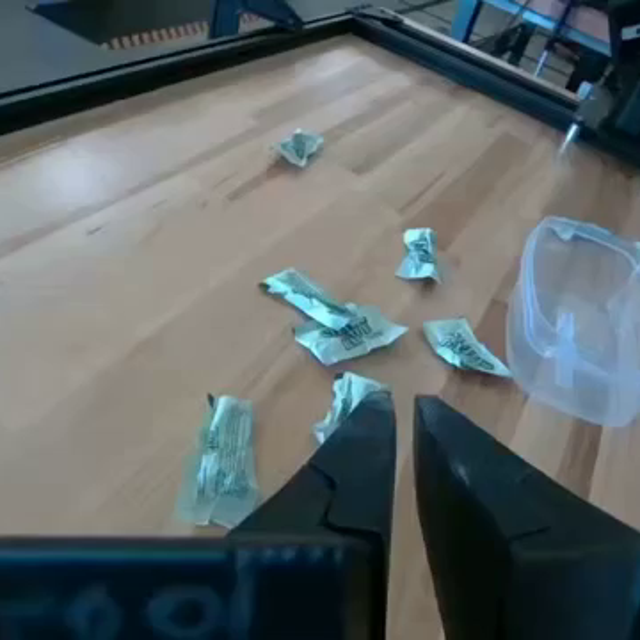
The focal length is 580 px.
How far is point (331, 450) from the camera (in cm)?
8.1
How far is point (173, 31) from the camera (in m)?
2.39
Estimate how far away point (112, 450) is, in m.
0.23
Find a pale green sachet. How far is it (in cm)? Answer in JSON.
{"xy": [219, 496], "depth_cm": 22.6}
